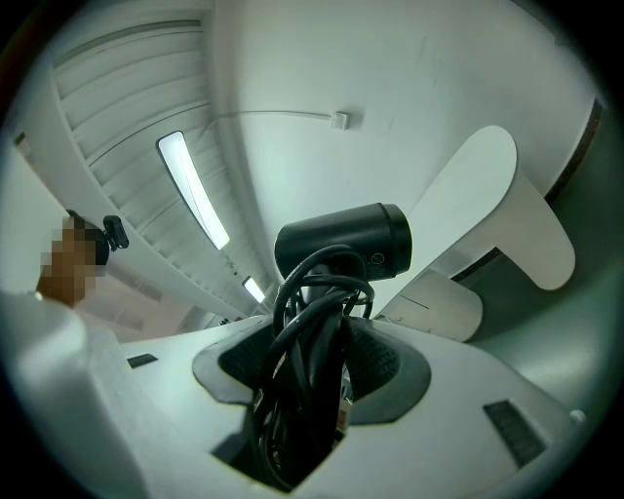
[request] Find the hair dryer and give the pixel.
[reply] (346, 240)
